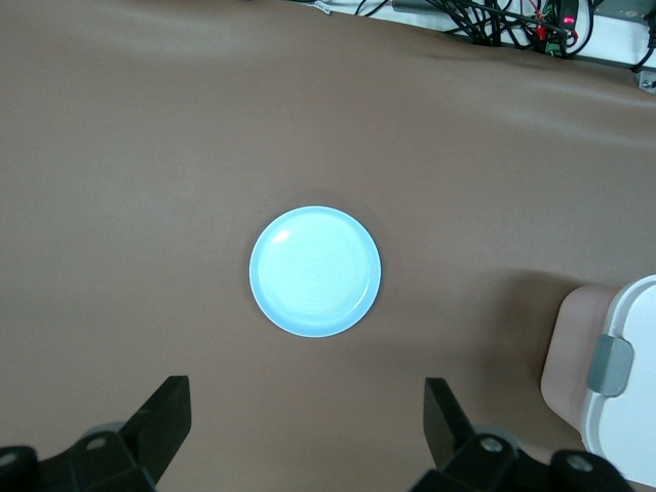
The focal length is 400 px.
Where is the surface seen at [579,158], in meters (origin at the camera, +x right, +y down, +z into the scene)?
(0.383, -0.133, 0.599)

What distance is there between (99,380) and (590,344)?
2.180 ft

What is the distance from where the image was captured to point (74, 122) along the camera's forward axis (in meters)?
0.574

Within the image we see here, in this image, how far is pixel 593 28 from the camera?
60.9 centimetres

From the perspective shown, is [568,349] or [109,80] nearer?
[568,349]

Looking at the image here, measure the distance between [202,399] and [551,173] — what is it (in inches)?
24.34

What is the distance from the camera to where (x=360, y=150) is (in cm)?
58.8

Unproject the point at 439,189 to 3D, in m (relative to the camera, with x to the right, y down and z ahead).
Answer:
(0.166, -0.084, 0.591)

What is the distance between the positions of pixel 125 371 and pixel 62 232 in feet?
0.720

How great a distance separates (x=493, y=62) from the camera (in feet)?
1.960

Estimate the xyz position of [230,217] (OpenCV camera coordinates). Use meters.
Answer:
(-0.142, -0.042, 0.580)

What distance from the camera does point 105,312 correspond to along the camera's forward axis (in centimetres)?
57.1

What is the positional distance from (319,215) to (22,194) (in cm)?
42.8

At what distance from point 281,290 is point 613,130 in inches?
21.98

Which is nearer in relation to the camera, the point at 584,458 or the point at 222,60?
the point at 584,458

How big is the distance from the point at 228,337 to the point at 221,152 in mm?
269

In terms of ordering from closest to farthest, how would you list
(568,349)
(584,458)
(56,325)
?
1. (584,458)
2. (568,349)
3. (56,325)

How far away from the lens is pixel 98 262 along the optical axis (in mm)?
572

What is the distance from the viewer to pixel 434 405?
13.3cm

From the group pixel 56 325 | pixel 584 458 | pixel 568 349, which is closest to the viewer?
pixel 584 458

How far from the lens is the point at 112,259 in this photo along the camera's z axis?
1.880ft

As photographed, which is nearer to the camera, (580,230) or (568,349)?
(568,349)

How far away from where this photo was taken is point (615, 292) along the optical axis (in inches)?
19.43
